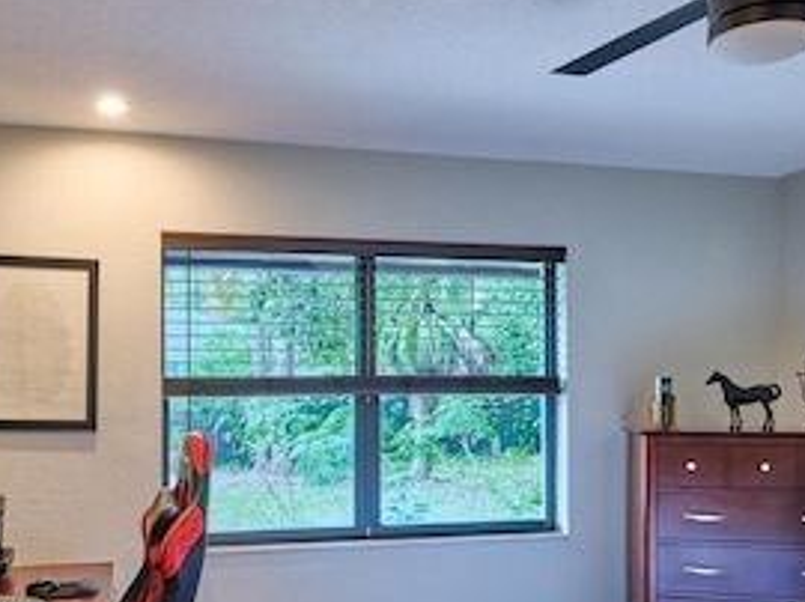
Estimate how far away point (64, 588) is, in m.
2.760
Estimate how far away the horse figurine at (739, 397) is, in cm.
368.8
